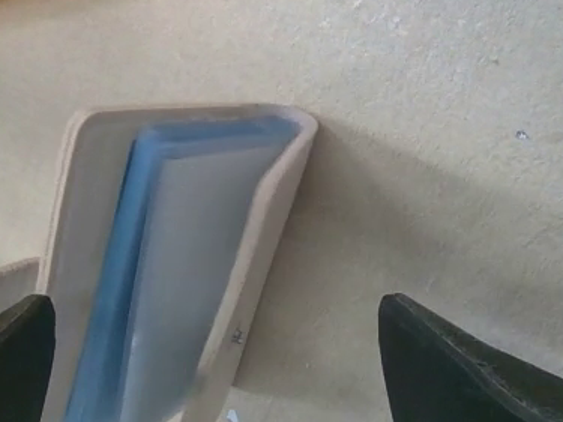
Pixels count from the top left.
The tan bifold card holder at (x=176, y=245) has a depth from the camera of 6.5 in.
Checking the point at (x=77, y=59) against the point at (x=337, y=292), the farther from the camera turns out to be the point at (x=77, y=59).
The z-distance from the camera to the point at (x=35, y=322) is 5.0 in.
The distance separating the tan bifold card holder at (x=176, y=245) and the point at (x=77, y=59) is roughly 4.8 in.
